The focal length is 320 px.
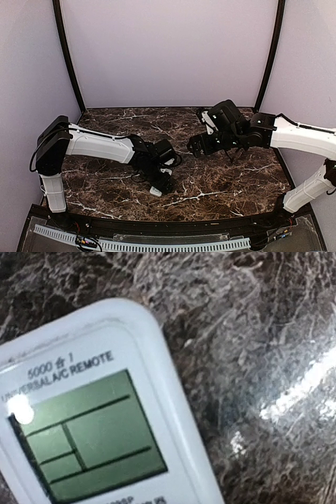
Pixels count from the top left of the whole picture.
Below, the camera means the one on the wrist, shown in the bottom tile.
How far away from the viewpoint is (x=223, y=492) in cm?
9.5

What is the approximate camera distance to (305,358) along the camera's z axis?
0.090 metres

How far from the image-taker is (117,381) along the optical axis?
6.7 centimetres

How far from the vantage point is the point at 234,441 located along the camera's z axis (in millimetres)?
93

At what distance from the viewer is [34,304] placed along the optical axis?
3.30 inches

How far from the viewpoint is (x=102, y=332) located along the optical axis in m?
0.066

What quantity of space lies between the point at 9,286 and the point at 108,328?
0.134 ft

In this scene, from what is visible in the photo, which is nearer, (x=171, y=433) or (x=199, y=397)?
(x=171, y=433)

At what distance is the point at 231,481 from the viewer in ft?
0.312

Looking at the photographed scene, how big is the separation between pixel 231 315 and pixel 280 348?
18 millimetres

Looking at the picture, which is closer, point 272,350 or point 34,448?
point 34,448

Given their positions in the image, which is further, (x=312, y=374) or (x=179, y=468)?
(x=312, y=374)

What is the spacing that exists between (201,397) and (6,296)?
0.209ft

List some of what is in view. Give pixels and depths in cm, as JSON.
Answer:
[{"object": "remote control", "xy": [112, 475], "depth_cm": 7.0}]

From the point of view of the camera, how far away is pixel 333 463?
9.6 centimetres

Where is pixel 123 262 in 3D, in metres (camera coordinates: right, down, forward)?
(-0.012, -0.031, 0.084)

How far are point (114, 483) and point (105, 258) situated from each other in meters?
0.058

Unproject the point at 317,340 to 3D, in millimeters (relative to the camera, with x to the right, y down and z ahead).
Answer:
(45, -12, 90)
